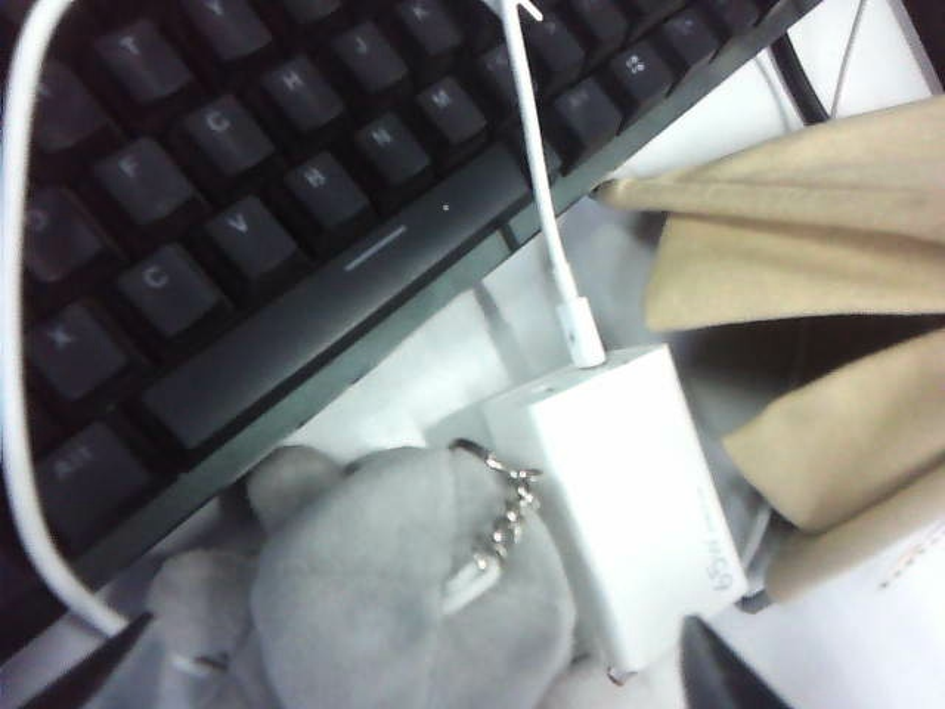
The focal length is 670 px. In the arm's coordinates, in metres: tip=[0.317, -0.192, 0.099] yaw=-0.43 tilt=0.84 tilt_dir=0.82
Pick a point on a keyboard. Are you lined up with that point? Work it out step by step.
Keyboard: at (270, 180)
Spot straight below the gripper: (398, 616)
Offset right in the picture ≈ -0.027 m
Offset up in the picture ≈ 0.083 m
Picture right, in the arm's axes = (cos(yaw), sin(yaw)) = (cos(-0.43), sin(-0.43)) = (0.909, -0.417)
Picture up, in the arm's axes = (-sin(yaw), cos(yaw)) = (0.417, 0.909)
Move = offset right × picture right + offset up × picture up = -0.027 × (0.909, -0.417) + 0.083 × (0.417, 0.909) = (0.010, 0.087) m
Goal = tip + move = (0.317, -0.192) + (0.010, 0.087) = (0.327, -0.105) m
Length of the move = √(0.010² + 0.087²) = 0.088 m
Lined up (within 0.02 m)? 0.088 ≥ 0.02, so no
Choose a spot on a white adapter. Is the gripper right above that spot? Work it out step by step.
White adapter: at (631, 510)
Spot straight below the gripper: (398, 616)
Offset right in the picture ≈ 0.061 m
Offset up in the picture ≈ 0.020 m
Picture right, in the arm's axes = (cos(yaw), sin(yaw)) = (cos(-0.43), sin(-0.43)) = (0.909, -0.417)
Picture up, in the arm's axes = (-sin(yaw), cos(yaw)) = (0.417, 0.909)
Move = offset right × picture right + offset up × picture up = 0.061 × (0.909, -0.417) + 0.020 × (0.417, 0.909) = (0.064, -0.007) m
Goal = tip + move = (0.317, -0.192) + (0.064, -0.007) = (0.381, -0.199) m
Length of the move = √(0.064² + (-0.007)²) = 0.064 m
Lined up (within 0.02 m)? 0.064 ≥ 0.02, so no
